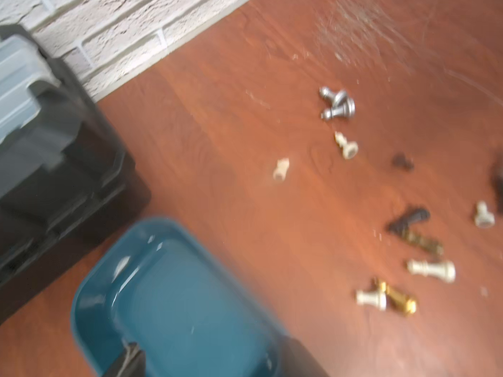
Is the blue tub located at (157, 296) leftward or rightward of the gripper?
Left.
In the approach direction, what's the distance between the fingertips and the blue tub located at (157, 296)?
Approx. 0.176 m.
